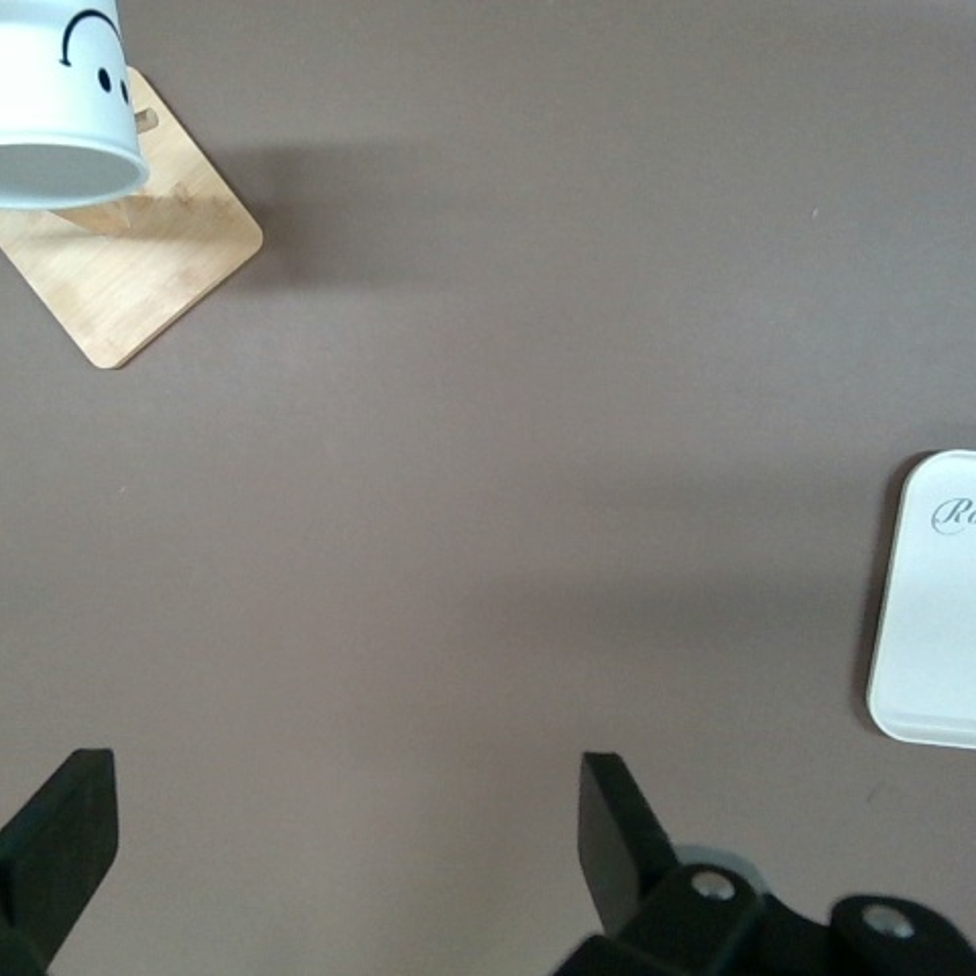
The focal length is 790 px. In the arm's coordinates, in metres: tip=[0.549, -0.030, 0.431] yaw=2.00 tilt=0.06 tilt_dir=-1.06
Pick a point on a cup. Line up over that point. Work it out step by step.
Cup: pixel (9, 96)
Going straight down, the gripper lands at: (416, 525)
Offset right in the picture: about -0.134 m
Offset up in the picture: about 0.199 m
Picture right, in the arm's axes = (cos(yaw), sin(yaw)) = (cos(2.00), sin(2.00)) = (-0.416, 0.909)
Picture up, in the arm's axes = (-sin(yaw), cos(yaw)) = (-0.909, -0.416)
Move = offset right * picture right + offset up * picture up = -0.134 * (-0.416, 0.909) + 0.199 * (-0.909, -0.416) = (-0.125, -0.205) m
Goal = tip + move = (0.549, -0.030) + (-0.125, -0.205) = (0.424, -0.235) m
Distance to move = sqrt((-0.125)^2 + (-0.205)^2) = 0.240 m
Lined up before the move (within 0.02 m)? 0.240 >= 0.02, so no
